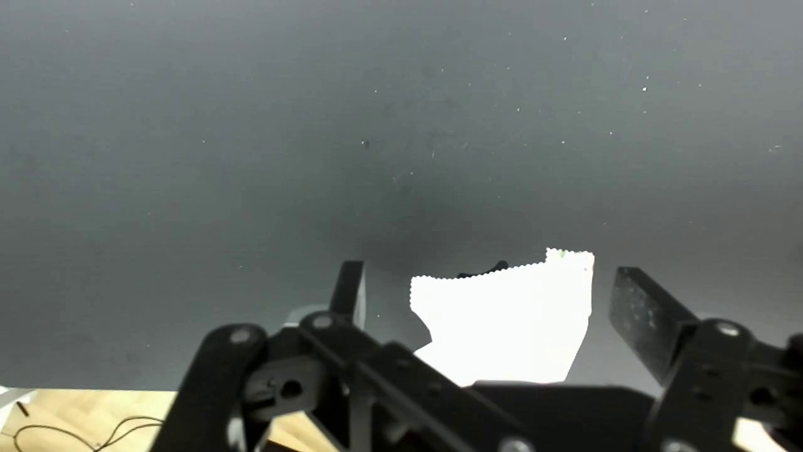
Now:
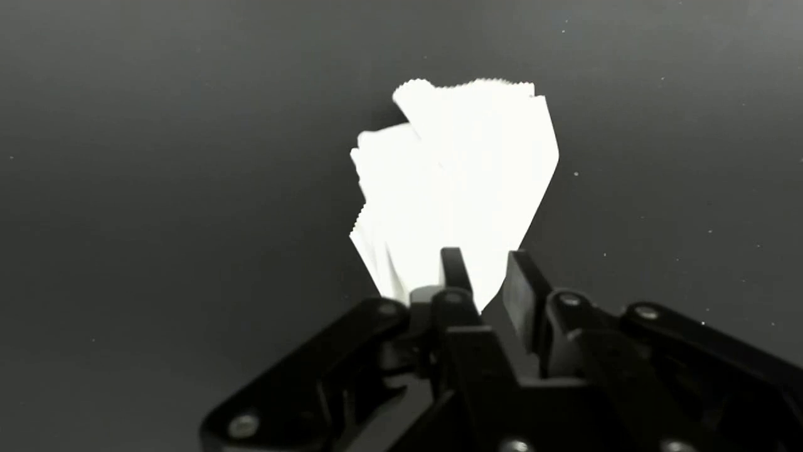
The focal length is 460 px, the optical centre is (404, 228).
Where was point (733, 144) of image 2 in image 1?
out of view
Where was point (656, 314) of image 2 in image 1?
on the gripper
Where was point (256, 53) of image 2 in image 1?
out of view
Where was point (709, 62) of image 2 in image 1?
out of view
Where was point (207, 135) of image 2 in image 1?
out of view
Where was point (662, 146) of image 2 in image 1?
out of view
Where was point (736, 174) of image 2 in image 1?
out of view
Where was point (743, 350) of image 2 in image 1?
on the gripper
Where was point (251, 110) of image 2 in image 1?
out of view
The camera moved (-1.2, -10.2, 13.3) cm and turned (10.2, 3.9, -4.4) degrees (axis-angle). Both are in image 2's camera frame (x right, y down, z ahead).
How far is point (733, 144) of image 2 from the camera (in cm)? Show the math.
Same point in image 1: out of view, so can't triangulate
Estimated depth ≈ 28.5 cm
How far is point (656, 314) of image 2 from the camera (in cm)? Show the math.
Same point in image 1: it moves with the camera, so can't triangulate
Estimated depth ≈ 11.9 cm
